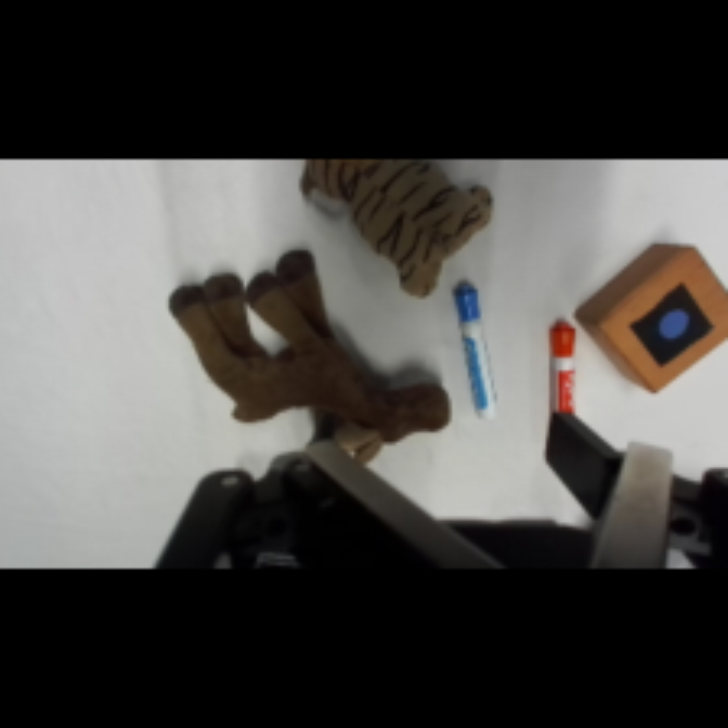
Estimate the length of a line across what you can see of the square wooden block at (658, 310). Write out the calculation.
True span ~ 9.1 cm
Edge pixels: (624, 270), (699, 360)
Span in pixels = sqrt((699 - 624)**2 + (360 - 270)**2) = 117 px
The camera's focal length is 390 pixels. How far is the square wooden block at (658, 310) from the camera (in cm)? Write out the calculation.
Distance = focal length * true span / span in pixels = 390 * 9.1 / 117 = 30.3 cm
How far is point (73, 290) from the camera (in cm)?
33.2
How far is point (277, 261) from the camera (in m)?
0.325
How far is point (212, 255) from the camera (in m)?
0.324
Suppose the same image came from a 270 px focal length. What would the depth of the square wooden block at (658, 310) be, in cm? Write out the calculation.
Distance = focal length * true span / span in pixels = 270 * 9.1 / 117 = 21.0 cm
